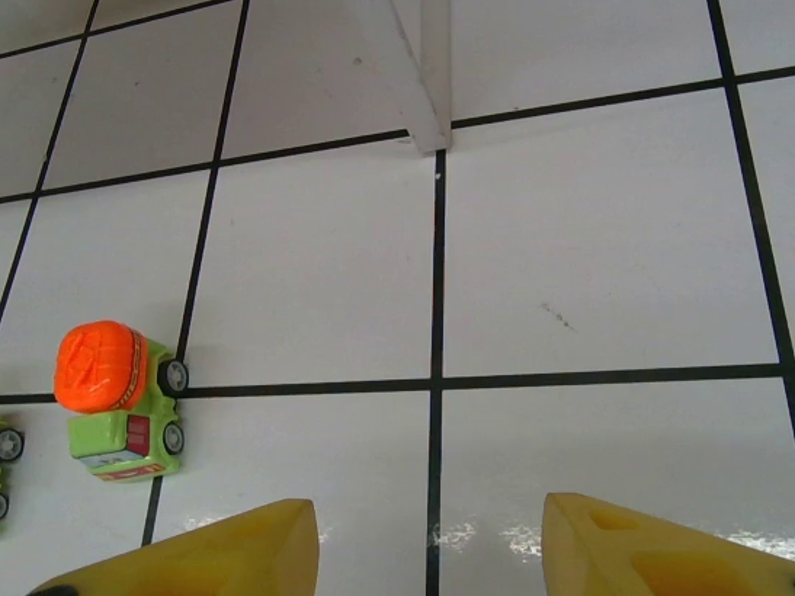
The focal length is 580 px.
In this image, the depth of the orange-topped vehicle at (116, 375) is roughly 7 in.
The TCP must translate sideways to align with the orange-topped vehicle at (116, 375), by 4 in to the left.
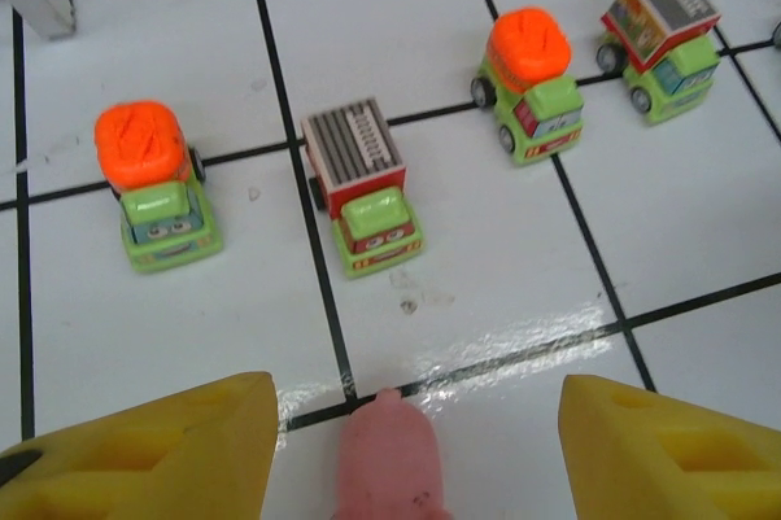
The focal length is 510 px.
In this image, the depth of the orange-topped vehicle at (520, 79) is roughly 7 in.
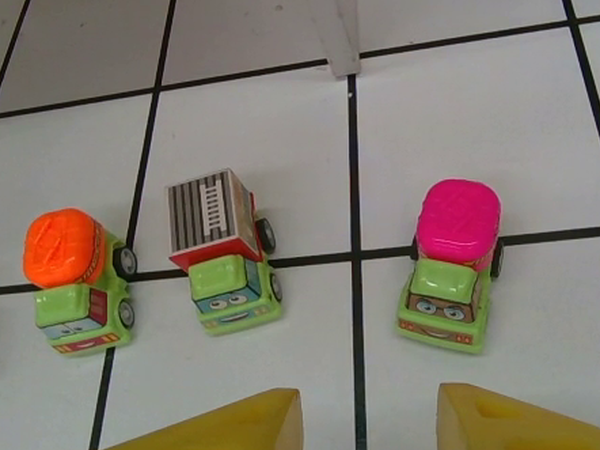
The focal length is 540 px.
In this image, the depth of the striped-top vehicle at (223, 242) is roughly 7 in.
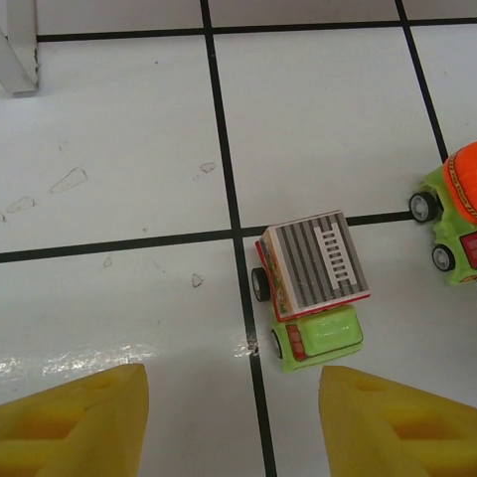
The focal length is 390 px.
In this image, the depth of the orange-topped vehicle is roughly 5 in.
